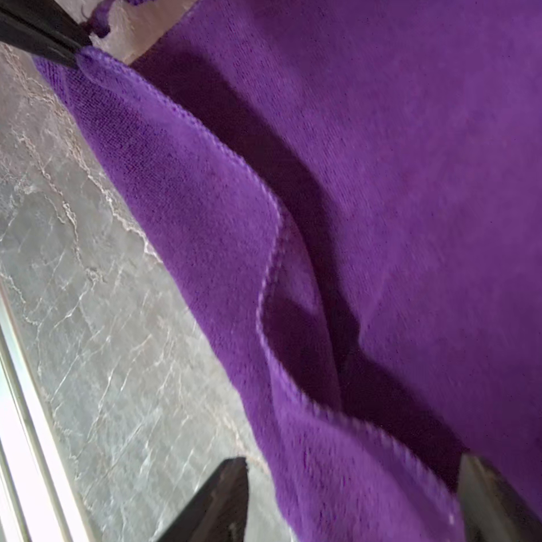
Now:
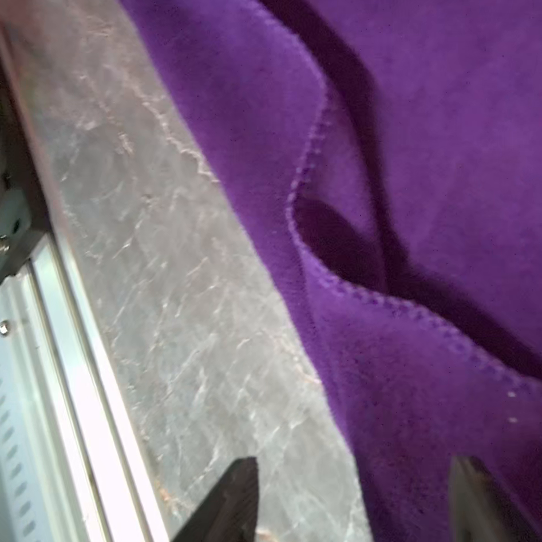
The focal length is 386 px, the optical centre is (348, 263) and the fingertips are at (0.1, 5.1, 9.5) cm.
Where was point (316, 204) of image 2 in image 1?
[280, 314]
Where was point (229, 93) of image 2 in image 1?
[184, 194]
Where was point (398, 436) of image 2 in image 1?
[350, 531]
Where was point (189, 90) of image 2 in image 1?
[146, 193]
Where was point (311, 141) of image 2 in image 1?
[273, 254]
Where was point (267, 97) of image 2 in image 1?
[219, 199]
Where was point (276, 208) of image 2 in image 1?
[234, 308]
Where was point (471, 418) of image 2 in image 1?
[414, 519]
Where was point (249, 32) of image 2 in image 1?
[197, 143]
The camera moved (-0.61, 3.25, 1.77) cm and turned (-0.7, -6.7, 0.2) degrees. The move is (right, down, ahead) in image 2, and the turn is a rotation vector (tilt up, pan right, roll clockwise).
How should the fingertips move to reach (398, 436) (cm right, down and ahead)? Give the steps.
Match in image 1: (350, 531)
Lens distortion: small, but non-square pixels can throw off triangulation
Estimated depth ≈ 11.7 cm
Right of the camera ≈ 1.5 cm
Down from the camera ≈ 4.9 cm
Offset = (right, down, depth) − fingertips = (1.5, 4.9, 11.7) − (0.1, 5.1, 9.5) = (1.4, -0.2, 2.2) cm
If I closed now, would that point be between the fingertips? no
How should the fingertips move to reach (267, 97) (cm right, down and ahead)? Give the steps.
Match in image 1: (219, 199)
Lens distortion: small
Corrected for the turn = (219, 199) rotated by (0.7, 6.7, -0.2) degrees = (267, 197)
Parallax in y = 197 − 97 = 100 px
Pixels from centre = 197 − 263 = -66 px
Depth = (focal length × move down − pixels from centre × move ahead) / parallax = (386 × 3.25 − (-66) × 1.77) / 100 = (1254.5 − (-116.82)) / 100 = 1371.32 / 100 = 13.7 cm
Right of the camera ≈ -2.9 cm
Down from the camera ≈ -5.5 cm
Offset = (right, down, depth) − fingertips = (-2.9, -5.5, 13.7) − (0.1, 5.1, 9.5) = (-3.0, -10.6, 4.2) cm
If I closed now, would that point be between the fingertips? no
